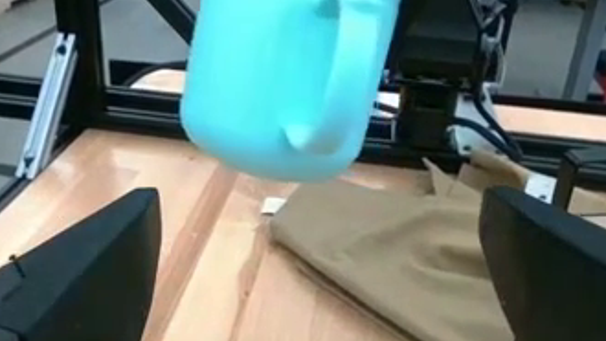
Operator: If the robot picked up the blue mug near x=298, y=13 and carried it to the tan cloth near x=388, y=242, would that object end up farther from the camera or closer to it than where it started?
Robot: Farther
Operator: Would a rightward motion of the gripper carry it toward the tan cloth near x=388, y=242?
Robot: Yes
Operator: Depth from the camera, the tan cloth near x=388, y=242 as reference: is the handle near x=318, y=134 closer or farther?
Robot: Closer
